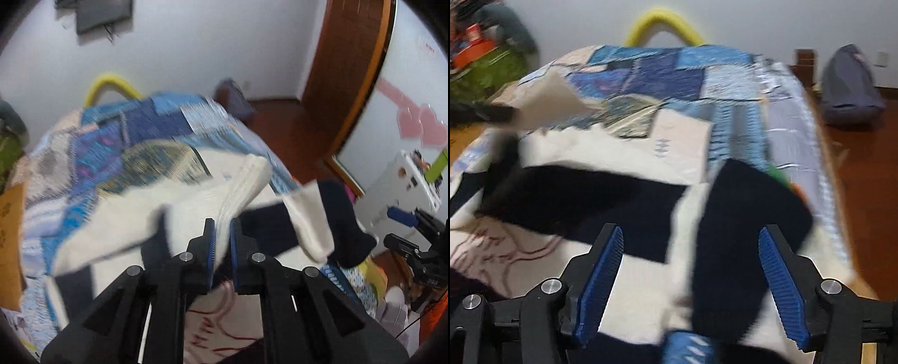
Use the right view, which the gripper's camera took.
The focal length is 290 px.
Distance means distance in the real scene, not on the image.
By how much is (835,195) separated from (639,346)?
45.4cm

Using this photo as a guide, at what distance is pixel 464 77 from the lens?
131.5cm

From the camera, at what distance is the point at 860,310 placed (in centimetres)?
6.0

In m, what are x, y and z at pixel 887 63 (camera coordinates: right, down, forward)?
(1.250, -0.673, 1.221)

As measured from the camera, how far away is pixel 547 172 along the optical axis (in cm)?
37.5

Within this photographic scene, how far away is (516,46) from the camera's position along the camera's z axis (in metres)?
1.502

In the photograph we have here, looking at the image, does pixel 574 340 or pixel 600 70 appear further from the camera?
pixel 600 70

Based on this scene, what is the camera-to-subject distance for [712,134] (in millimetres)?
386

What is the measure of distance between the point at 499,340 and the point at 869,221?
110.9cm

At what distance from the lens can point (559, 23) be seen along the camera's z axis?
1.467 m

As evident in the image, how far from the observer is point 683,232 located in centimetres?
27.9

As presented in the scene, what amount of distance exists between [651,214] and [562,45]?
5.592 feet

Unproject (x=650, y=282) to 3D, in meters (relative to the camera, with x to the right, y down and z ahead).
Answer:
(-0.023, 0.097, 0.262)

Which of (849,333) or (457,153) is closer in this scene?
(849,333)

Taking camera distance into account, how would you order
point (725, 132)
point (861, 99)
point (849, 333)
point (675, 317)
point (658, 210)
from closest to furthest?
point (849, 333) < point (675, 317) < point (658, 210) < point (725, 132) < point (861, 99)

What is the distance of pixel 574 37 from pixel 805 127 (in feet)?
5.081

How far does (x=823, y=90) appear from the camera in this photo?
121.4cm

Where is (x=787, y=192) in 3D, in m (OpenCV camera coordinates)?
(0.098, 0.010, 0.232)

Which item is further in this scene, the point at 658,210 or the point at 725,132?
the point at 725,132

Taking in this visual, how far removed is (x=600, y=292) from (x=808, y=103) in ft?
2.447

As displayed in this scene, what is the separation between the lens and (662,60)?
0.733m

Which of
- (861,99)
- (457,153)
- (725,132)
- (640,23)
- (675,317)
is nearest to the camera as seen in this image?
(675,317)

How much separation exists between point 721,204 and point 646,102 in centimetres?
33.3
